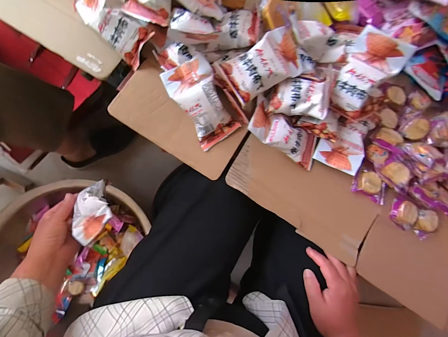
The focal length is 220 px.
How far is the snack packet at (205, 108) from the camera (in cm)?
36.2
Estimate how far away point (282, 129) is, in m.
0.36
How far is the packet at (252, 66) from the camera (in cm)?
34.2
